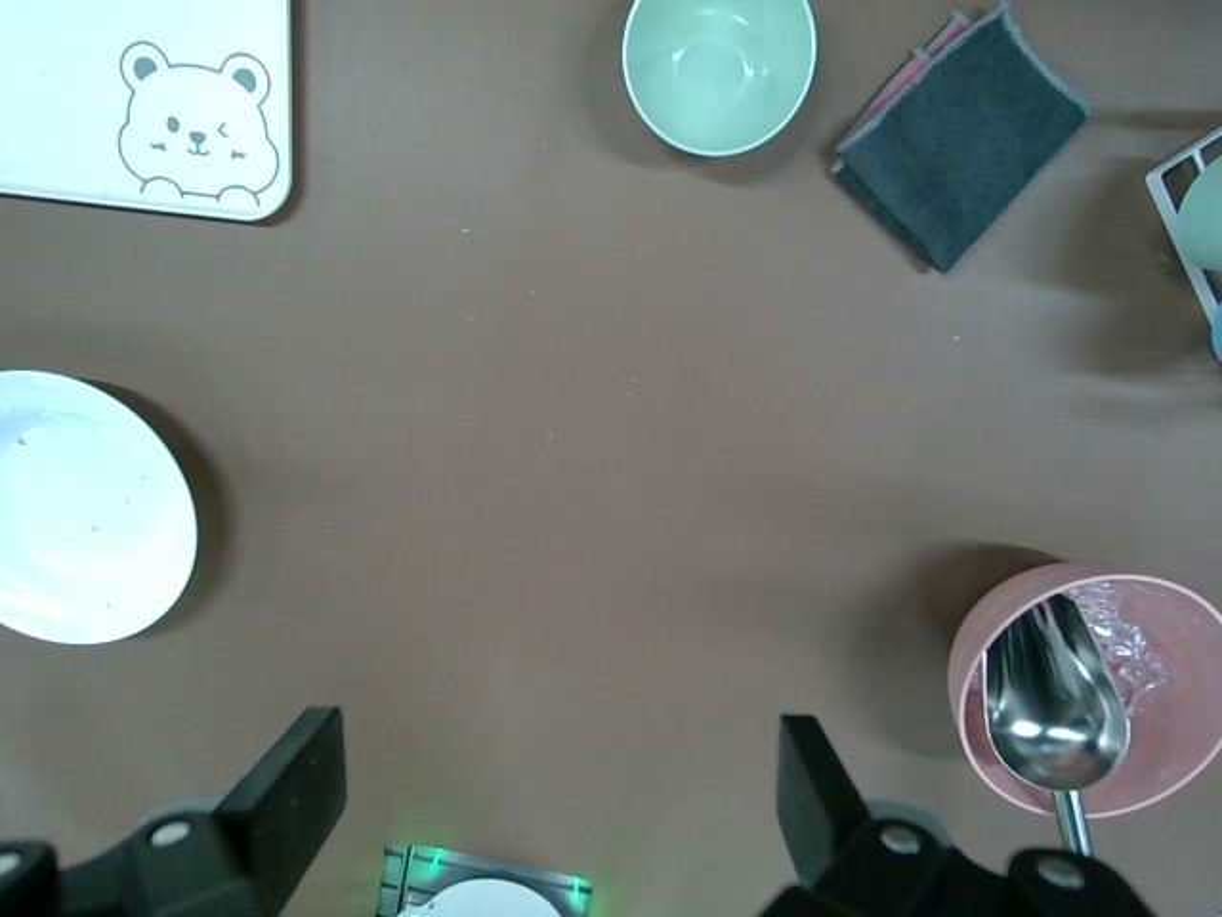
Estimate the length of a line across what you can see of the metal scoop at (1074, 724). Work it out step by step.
Real span ≈ 9.6 cm
Edges: (1003, 760), (1121, 701)
Apparent span = sqrt((1121 - 1003)^2 + (760 - 701)^2) = 132 px
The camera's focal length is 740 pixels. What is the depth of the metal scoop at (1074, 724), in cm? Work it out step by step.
Depth = focal length * real span / apparent span = 740 * 9.6 / 132 = 53.8 cm
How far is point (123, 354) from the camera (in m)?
0.568
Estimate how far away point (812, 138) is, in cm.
51.3
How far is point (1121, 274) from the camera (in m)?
0.530
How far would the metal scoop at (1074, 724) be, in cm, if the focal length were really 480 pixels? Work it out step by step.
Depth = focal length * real span / apparent span = 480 * 9.6 / 132 = 34.9 cm
